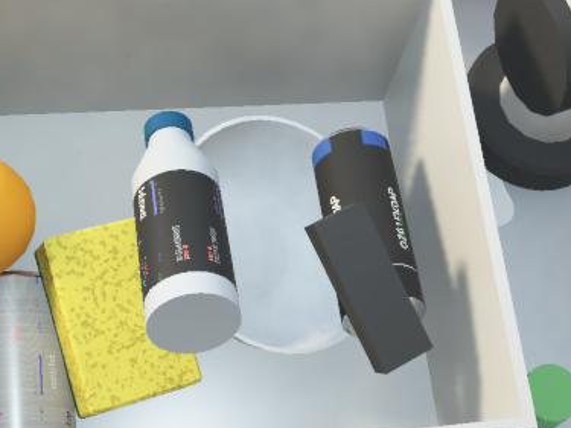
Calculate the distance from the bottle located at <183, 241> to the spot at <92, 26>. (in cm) 18.1cm
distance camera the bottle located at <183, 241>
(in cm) 69.3cm
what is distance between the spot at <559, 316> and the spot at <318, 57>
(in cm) 25.6cm
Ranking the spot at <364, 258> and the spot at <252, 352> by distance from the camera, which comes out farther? the spot at <252, 352>
